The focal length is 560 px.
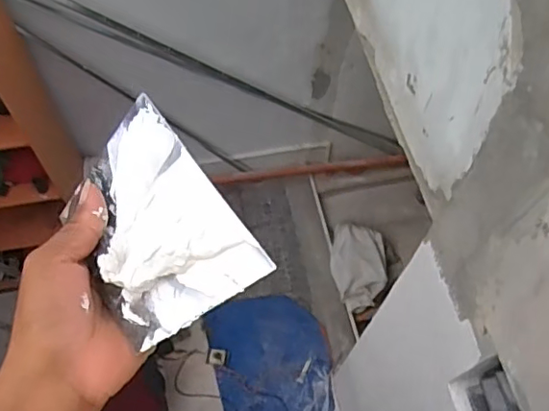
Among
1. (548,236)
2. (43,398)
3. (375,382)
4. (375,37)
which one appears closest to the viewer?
(43,398)

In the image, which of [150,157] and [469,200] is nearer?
[150,157]

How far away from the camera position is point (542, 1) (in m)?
0.826

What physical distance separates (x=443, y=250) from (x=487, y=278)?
8.79 inches

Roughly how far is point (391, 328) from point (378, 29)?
1.261 metres

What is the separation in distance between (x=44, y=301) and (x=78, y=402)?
0.058m

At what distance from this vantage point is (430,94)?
131.0 cm

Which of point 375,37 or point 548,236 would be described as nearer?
point 548,236

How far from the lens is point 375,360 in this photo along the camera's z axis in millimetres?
2443

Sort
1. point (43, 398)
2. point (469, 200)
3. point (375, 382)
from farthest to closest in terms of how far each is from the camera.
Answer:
point (375, 382) > point (469, 200) > point (43, 398)

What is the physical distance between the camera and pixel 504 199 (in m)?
1.050

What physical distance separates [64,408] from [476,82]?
97.8 cm

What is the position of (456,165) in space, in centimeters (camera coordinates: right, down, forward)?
(39.9, -8.8, 123.9)

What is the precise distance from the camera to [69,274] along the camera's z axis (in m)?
0.321

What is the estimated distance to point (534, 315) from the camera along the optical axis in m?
1.034

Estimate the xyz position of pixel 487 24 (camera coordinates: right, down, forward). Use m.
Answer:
(0.374, -0.318, 0.989)

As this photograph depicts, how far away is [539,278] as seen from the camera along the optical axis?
0.982 m

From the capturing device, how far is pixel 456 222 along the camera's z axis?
4.186 feet

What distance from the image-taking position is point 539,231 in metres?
0.948

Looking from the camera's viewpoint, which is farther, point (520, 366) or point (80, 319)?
point (520, 366)

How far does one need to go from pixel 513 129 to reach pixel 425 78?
41.0 centimetres

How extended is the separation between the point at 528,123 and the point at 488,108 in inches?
5.59

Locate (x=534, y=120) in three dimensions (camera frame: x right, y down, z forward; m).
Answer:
(0.413, -0.135, 0.897)
